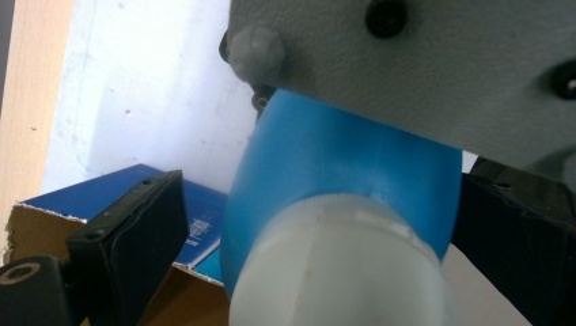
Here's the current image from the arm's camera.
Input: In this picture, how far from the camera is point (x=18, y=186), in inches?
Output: 16.5 in
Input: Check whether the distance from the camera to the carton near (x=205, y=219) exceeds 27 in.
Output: No
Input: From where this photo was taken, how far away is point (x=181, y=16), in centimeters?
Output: 33.7 cm
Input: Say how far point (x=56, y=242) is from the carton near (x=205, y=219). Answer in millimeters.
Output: 141 mm
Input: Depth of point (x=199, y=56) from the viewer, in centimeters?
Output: 34.4 cm
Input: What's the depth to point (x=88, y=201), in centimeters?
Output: 25.4 cm
